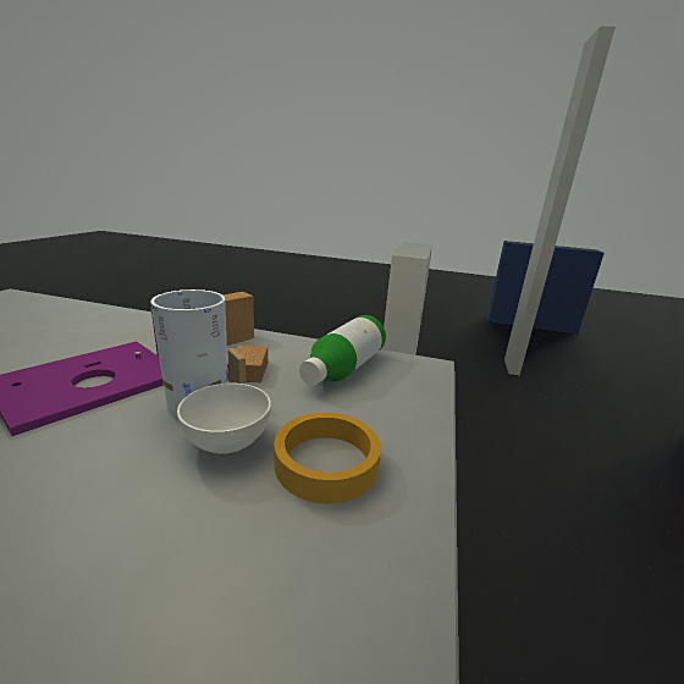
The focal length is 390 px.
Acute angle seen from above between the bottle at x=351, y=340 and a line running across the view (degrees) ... 61
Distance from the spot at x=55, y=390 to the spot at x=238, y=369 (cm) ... 19.6
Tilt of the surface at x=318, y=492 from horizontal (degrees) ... 90
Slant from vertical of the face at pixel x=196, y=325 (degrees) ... 1
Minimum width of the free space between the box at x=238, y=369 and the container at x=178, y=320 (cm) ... 0.9
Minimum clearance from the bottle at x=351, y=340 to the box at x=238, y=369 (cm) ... 6.1
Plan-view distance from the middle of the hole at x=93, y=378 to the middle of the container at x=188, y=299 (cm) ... 13.1
